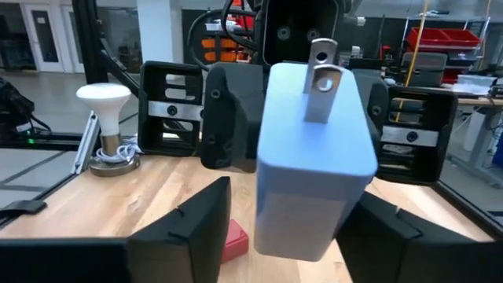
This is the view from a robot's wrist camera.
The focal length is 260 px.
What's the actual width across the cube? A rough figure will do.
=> 30 mm.
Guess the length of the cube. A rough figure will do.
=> 74 mm.
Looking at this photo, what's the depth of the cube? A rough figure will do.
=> 64 mm.
